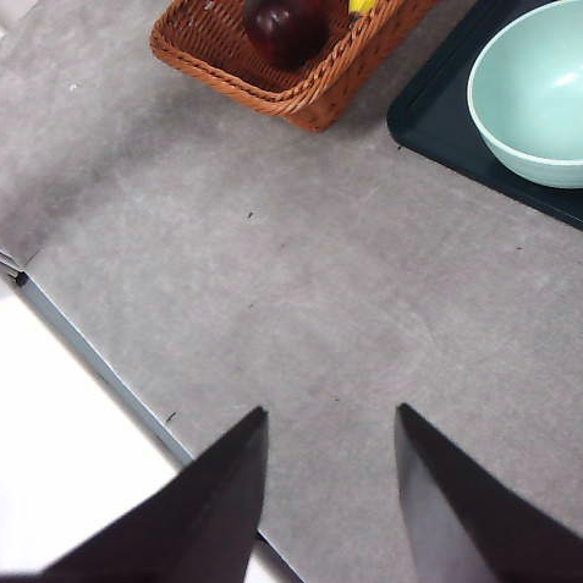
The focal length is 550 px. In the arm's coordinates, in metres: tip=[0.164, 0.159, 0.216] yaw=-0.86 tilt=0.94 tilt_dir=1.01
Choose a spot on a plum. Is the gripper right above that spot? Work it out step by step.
Plum: pixel (284, 27)
Spot straight below the gripper: (471, 527)
Gap right in the image: about -0.090 m
Gap up in the image: about 0.353 m
Image right, in the arm's axes = (cos(yaw), sin(yaw)) = (cos(-0.86), sin(-0.86)) = (0.652, -0.758)
Image up, in the arm's axes = (-sin(yaw), cos(yaw)) = (0.758, 0.652)
Move = gap right * image right + gap up * image up = -0.090 * (0.652, -0.758) + 0.353 * (0.758, 0.652) = (0.209, 0.298) m
New position = tip + move = (0.164, 0.159) + (0.209, 0.298) = (0.373, 0.457) m
Length of the move = sqrt(0.209^2 + 0.298^2) = 0.364 m
Lined up (within 0.02 m)? 0.364 >= 0.02, so no
